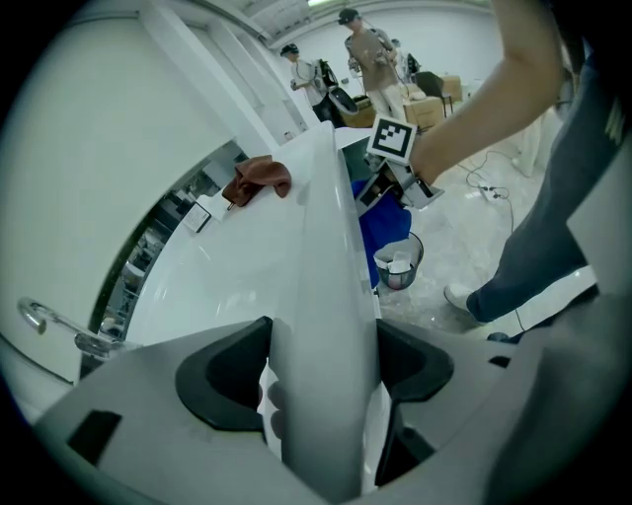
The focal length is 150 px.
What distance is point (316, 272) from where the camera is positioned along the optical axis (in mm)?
88

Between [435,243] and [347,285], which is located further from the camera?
[435,243]

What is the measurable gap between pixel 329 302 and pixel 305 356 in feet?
0.100

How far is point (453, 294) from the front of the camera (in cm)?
55.8

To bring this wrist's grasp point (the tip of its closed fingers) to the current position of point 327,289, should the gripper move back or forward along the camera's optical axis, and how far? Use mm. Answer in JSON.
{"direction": "back", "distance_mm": 29}

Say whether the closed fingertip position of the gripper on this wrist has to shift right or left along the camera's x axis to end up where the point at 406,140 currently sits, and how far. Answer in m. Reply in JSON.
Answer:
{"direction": "right", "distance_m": 0.121}

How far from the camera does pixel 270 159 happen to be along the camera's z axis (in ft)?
0.823

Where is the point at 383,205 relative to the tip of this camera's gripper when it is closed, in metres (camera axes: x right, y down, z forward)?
(0.114, -0.138, 0.150)

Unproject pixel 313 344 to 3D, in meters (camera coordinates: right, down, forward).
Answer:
(-0.002, 0.047, 0.068)

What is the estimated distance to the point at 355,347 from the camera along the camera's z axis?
0.200ft

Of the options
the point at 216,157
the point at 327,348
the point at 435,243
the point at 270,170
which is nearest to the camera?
the point at 327,348

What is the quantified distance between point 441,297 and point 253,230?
87.6cm

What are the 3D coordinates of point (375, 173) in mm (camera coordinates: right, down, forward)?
(95, -129, 222)

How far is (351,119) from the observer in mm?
2107

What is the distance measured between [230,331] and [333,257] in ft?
0.227

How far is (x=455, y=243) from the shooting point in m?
0.710

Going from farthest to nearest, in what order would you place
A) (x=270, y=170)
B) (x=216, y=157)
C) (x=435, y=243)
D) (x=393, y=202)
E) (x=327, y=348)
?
(x=216, y=157) → (x=435, y=243) → (x=393, y=202) → (x=270, y=170) → (x=327, y=348)

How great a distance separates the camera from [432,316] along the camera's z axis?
0.597 meters

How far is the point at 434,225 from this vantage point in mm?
831

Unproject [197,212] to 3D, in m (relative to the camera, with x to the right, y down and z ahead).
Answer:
(-0.333, -0.106, 0.341)

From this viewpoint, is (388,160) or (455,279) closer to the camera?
(388,160)

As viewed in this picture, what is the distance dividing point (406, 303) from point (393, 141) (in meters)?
0.755

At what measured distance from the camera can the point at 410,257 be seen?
2.330 feet

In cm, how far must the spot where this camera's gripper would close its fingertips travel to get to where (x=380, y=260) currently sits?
77.3

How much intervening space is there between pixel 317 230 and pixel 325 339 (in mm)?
67

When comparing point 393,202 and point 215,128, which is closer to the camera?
point 393,202
